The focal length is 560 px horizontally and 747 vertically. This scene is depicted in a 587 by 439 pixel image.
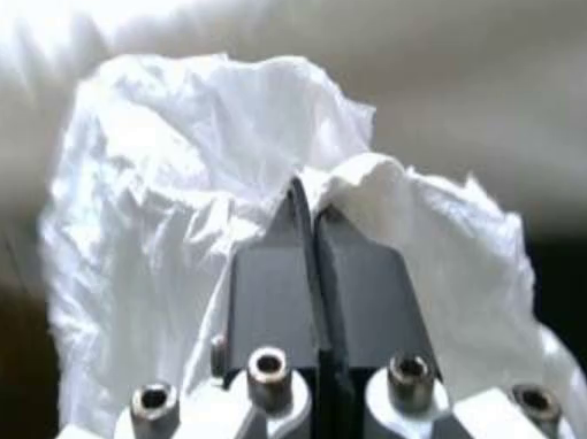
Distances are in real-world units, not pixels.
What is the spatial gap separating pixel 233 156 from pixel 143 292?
42mm

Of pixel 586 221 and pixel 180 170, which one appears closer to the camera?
pixel 180 170

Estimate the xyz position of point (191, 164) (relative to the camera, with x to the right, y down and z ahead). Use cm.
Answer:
(-3.1, -1.3, 17.3)

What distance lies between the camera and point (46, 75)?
0.480 meters

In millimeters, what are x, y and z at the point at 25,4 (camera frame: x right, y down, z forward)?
(-238, -144, 493)

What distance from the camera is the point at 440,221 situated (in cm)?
16.4

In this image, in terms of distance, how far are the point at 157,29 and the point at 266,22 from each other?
0.299 ft

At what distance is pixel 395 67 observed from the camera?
0.436 metres

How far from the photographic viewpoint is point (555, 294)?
1.555 feet

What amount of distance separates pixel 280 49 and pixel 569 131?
8.83 inches

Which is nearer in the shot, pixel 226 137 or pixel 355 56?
pixel 226 137

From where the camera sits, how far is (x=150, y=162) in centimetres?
17.3

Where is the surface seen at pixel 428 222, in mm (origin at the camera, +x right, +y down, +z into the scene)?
(39, 1, 163)

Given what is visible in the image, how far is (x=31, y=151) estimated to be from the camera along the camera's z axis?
1.638 ft

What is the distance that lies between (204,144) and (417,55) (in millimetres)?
290

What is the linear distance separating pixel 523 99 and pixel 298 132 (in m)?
0.315

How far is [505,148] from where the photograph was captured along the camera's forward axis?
445mm

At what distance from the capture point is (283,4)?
1.388ft

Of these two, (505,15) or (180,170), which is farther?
(505,15)

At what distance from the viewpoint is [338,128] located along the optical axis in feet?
0.583

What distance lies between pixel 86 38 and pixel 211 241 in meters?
0.367
